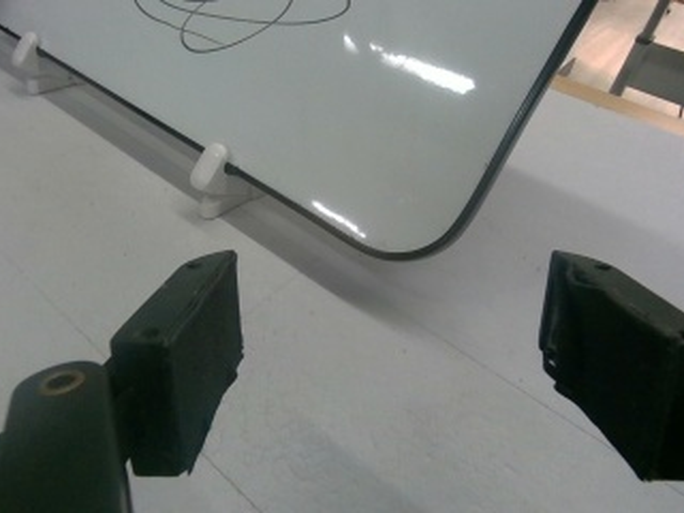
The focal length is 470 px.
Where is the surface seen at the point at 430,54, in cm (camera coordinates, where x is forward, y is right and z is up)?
(18.1, 3.5, 7.9)

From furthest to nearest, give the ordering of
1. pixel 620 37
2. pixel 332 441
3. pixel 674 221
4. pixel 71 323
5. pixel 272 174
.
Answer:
pixel 620 37 → pixel 674 221 → pixel 272 174 → pixel 71 323 → pixel 332 441

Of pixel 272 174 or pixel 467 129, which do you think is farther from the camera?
pixel 272 174

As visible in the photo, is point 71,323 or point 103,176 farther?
point 103,176

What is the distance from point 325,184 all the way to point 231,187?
0.055 meters

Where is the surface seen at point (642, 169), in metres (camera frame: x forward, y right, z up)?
(0.311, 0.205, 0.059)

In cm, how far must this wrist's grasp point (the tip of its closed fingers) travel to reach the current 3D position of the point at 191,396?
5.4

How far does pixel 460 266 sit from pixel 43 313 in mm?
179

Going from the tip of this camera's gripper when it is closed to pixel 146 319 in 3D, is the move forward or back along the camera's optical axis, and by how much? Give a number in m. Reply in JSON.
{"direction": "back", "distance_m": 0.040}

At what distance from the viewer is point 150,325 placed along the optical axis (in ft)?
0.232

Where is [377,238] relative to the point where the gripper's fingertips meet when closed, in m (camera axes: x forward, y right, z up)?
(0.072, 0.003, 0.014)

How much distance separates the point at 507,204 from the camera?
26.5cm

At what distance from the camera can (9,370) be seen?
16.3 centimetres

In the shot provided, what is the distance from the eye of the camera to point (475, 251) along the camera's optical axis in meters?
0.233

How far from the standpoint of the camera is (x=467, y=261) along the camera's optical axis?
0.228 metres

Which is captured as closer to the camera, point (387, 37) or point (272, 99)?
point (387, 37)

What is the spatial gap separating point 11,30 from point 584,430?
1.259 ft

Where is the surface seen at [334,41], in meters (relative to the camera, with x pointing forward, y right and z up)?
(0.198, -0.003, 0.092)

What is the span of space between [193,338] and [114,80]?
0.754 feet

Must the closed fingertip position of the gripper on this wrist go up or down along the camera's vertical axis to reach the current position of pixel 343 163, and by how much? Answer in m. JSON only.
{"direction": "up", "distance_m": 0.045}

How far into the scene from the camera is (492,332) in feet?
0.648

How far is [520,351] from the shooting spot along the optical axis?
19.2cm

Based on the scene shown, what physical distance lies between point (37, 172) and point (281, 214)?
0.421 feet

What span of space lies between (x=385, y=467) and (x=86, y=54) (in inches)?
10.50

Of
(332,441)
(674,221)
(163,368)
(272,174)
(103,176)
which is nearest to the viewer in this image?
(163,368)

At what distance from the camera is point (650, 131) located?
355mm

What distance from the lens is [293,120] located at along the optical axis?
0.667ft
